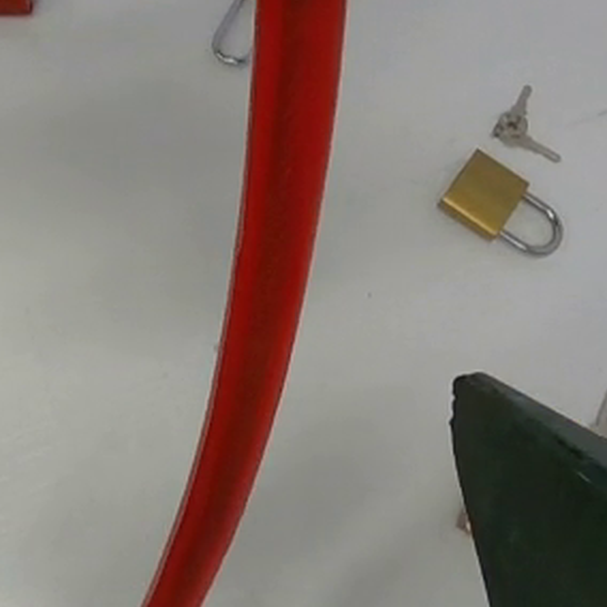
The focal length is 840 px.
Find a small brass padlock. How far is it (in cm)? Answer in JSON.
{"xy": [488, 191], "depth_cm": 40.0}
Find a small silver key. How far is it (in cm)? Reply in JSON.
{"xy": [511, 127], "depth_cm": 42.7}
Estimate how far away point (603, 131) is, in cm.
43.1
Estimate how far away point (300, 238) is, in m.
0.124
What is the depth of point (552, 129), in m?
0.429
